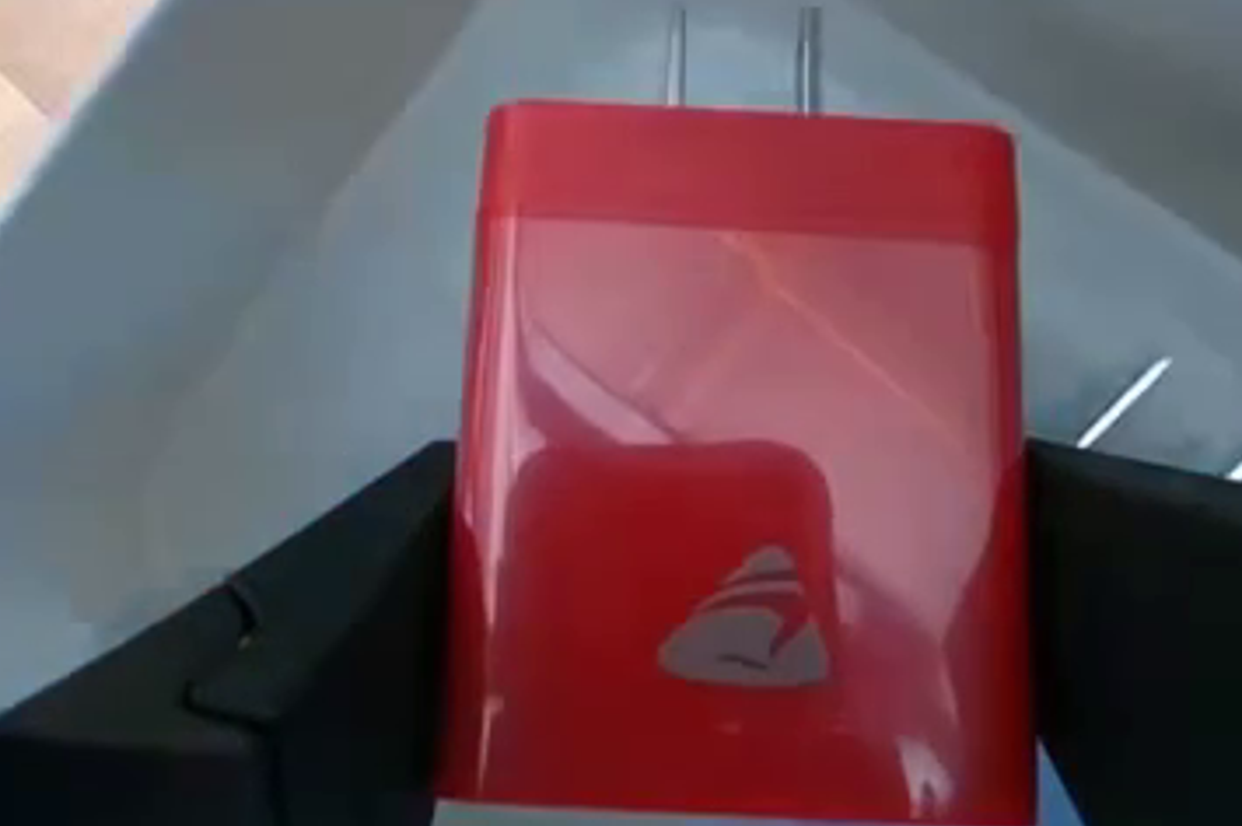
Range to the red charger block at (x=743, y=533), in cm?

Maybe 8.4 centimeters.

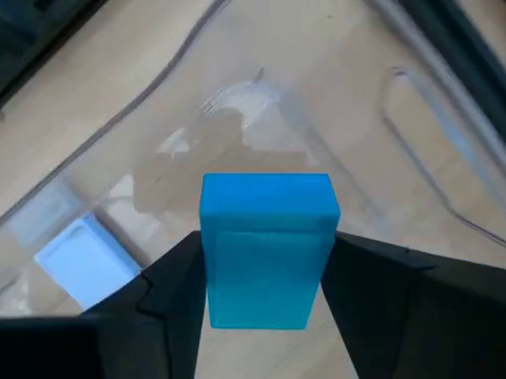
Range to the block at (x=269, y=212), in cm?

Maybe 8.4 centimeters.

